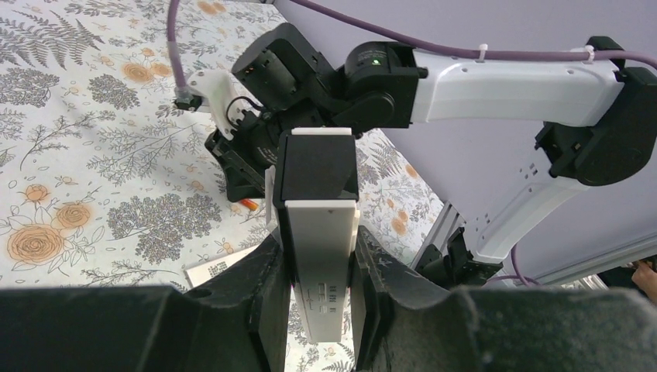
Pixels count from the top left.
1. In the actual world, the point at [610, 24] is how far from the point at [430, 265]?
(A) 78 cm
(B) 55 cm
(C) 111 cm
(D) 39 cm
B
2. The point at [366, 128] closer than 49 cm to the lens?
(A) No
(B) Yes
B
3. What is the distance between the camera and the point at [430, 265]?
(A) 99 cm
(B) 61 cm
B
4. what's the real distance the point at [627, 139] to the point at [64, 272]
(A) 26 cm
(B) 116 cm
(C) 55 cm
C
5. Which one's further back, the point at [137, 199] or the point at [627, 139]?
(A) the point at [137, 199]
(B) the point at [627, 139]
A
6. How far away from the viewer does the point at [544, 131] sit?
(A) 39 cm
(B) 28 cm
A
7. Check which of the point at [610, 24] and the point at [64, 272] is farther from the camera.
(A) the point at [64, 272]
(B) the point at [610, 24]
B
